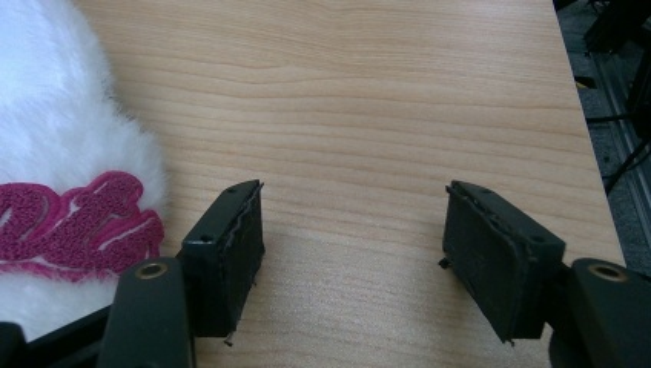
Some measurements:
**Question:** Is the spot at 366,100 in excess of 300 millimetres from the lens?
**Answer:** No.

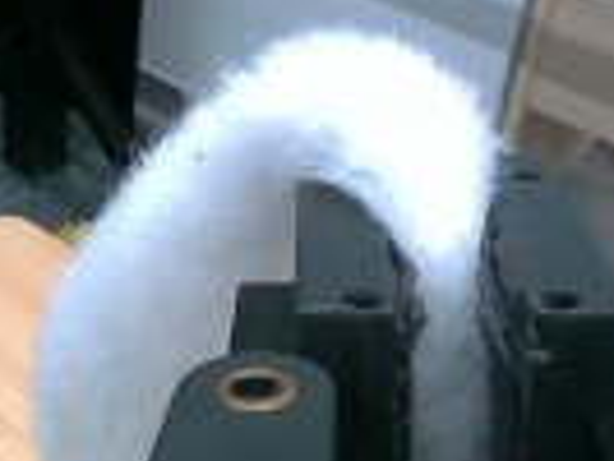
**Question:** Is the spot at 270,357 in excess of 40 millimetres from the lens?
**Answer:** Yes.

